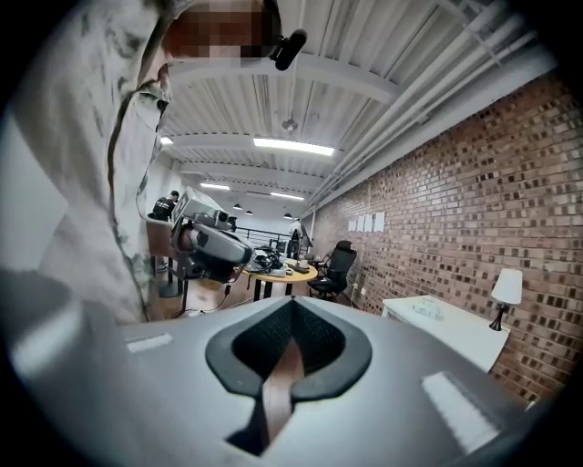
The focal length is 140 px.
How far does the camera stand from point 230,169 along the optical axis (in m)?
3.887

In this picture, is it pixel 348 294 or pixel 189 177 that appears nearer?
pixel 348 294

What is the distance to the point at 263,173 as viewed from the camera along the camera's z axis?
3941mm

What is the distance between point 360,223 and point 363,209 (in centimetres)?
27.0

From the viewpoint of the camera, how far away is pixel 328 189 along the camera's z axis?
380.4cm

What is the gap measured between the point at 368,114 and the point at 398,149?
0.640 m

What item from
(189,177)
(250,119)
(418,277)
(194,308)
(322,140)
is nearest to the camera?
(418,277)

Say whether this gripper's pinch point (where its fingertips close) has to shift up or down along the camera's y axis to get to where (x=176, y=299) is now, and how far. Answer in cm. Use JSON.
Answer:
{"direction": "down", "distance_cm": 85.5}

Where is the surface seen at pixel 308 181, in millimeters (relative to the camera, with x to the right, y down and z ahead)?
(464, -1489, 4010)

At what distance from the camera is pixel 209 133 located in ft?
7.594

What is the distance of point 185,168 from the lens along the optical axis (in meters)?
3.814

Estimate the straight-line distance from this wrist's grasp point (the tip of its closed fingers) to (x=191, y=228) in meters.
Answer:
0.159

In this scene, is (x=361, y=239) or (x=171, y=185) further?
(x=171, y=185)

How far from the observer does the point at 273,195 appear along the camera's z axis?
187.28 inches

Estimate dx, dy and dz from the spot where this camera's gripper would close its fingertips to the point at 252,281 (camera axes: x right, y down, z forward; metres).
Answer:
(-0.787, 0.939, 2.464)

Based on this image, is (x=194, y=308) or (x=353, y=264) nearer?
(x=194, y=308)

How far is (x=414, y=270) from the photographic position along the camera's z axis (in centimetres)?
109.7

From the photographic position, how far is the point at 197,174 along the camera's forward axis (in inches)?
172.08

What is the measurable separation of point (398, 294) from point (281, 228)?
438.4cm

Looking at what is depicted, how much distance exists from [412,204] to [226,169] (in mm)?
4640

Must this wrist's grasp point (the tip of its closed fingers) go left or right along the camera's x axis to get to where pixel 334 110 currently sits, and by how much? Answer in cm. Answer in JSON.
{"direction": "right", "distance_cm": 59.7}

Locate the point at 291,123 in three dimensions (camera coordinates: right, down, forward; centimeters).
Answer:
(-2.3, -126.0, 137.2)

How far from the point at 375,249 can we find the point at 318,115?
2169 mm

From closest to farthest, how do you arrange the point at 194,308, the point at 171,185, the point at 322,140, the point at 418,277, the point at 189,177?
the point at 418,277
the point at 194,308
the point at 322,140
the point at 171,185
the point at 189,177

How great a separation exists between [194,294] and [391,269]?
2.710 meters

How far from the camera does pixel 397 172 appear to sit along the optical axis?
58.56 inches

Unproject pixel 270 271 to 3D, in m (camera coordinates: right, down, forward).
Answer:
(-0.196, 0.344, 1.143)
